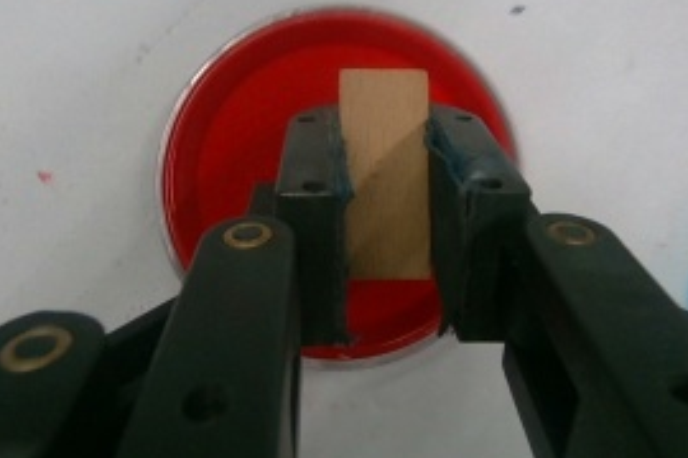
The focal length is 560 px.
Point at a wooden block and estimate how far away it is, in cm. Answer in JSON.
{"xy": [383, 92], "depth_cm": 9.2}
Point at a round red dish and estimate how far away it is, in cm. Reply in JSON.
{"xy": [271, 77], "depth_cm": 12.5}
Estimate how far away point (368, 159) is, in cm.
9.4
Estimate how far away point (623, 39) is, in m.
0.137
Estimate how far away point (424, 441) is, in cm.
12.9
